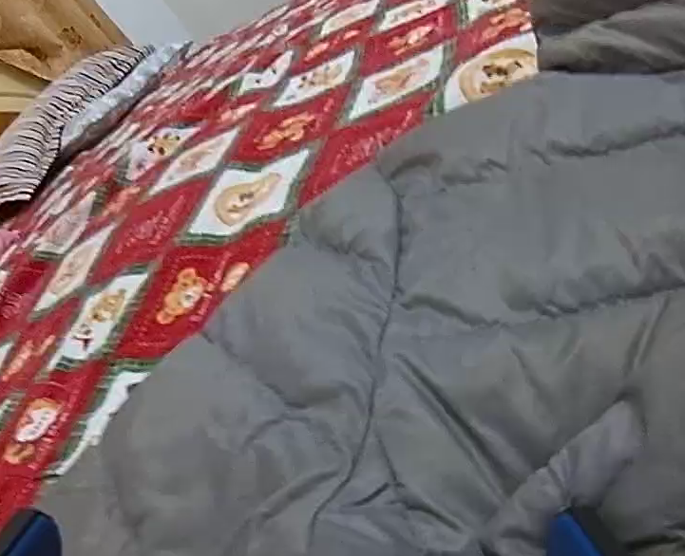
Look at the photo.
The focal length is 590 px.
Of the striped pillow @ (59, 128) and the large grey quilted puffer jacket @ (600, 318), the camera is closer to the large grey quilted puffer jacket.
